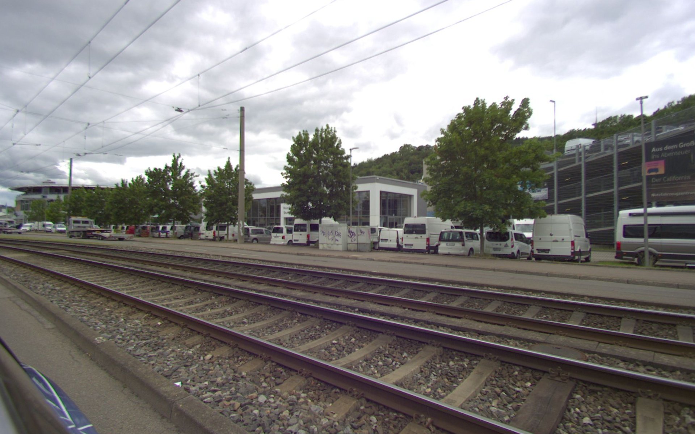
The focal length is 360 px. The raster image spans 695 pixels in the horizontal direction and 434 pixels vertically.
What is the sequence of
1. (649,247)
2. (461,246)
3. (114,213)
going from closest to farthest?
(649,247) < (461,246) < (114,213)

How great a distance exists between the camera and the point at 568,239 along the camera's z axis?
689 inches

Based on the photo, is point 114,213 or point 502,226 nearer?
point 502,226

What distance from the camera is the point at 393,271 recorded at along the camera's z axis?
1140cm

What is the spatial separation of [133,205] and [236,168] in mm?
22084

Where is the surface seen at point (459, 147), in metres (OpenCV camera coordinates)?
(5.46, -3.13, 16.86)

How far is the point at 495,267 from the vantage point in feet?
45.0

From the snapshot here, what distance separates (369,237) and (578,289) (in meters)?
13.1

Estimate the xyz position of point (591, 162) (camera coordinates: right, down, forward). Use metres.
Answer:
(20.08, -4.15, 29.04)

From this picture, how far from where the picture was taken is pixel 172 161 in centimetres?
4197

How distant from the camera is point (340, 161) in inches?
988

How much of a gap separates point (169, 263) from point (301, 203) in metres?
12.2

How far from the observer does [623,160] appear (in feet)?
94.9

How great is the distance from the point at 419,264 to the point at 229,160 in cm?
2562

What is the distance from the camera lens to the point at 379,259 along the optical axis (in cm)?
1734

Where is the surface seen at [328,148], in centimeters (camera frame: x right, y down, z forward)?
(-100, -465, 2561)

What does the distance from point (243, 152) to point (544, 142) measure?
71.8 feet

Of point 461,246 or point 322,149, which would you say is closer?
point 461,246

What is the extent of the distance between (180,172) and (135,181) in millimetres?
12603

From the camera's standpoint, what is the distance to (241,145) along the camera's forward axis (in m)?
29.8

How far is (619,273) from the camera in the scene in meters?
11.5

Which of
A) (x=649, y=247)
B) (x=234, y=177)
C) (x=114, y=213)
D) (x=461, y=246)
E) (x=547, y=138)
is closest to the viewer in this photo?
(x=649, y=247)
